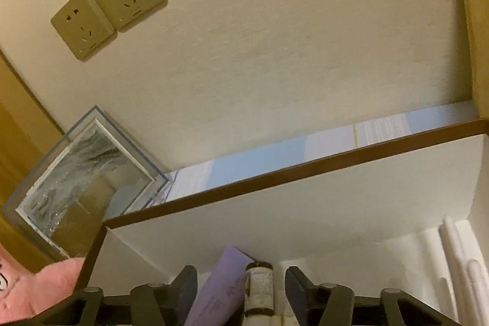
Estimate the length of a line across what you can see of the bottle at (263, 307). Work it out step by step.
True size: about 2.3 cm
Edges: (244, 307), (274, 307)
Size in the image = 274 - 244 = 30 px
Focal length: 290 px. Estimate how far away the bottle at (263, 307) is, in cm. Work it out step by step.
Distance from the camera = focal length * true size / size in the image = 290 * 2.3 / 30 = 22.2 cm
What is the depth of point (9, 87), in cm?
33.8
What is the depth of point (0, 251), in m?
0.264
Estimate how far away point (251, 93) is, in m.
0.361
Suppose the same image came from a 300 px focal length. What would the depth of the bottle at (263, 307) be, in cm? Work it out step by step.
Distance from the camera = focal length * true size / size in the image = 300 * 2.3 / 30 = 23.0 cm
